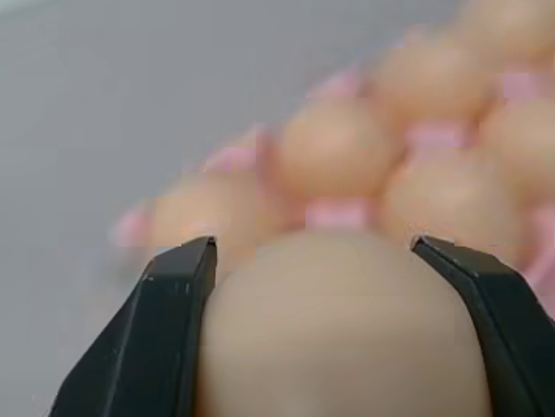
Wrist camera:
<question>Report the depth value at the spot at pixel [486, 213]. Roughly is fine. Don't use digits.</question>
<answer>sixteen centimetres</answer>
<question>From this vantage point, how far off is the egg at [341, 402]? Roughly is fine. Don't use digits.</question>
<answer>seven centimetres</answer>
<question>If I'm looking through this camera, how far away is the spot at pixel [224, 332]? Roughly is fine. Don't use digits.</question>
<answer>seven centimetres</answer>
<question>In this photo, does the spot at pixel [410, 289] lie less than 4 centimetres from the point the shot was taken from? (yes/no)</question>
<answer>no</answer>
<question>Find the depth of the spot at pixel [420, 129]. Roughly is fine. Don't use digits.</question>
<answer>nineteen centimetres</answer>
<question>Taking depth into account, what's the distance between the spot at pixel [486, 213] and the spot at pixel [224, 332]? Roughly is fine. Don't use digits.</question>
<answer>eleven centimetres</answer>
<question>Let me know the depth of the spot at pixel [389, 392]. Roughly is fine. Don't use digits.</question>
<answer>seven centimetres</answer>
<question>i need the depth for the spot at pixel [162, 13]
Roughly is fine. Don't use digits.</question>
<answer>twenty-nine centimetres</answer>
